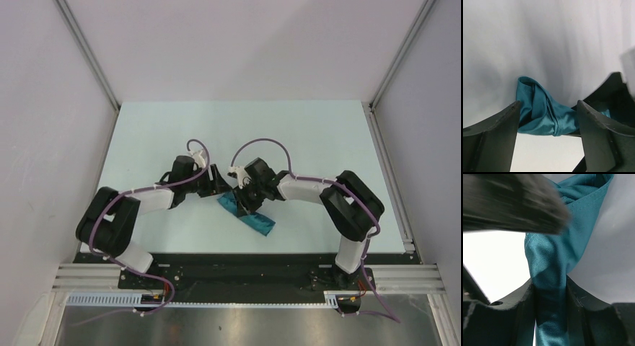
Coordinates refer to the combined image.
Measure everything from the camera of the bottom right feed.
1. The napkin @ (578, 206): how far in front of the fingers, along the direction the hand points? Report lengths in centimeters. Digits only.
1.4
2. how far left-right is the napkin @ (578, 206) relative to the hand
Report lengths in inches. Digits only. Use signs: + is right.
+0.8
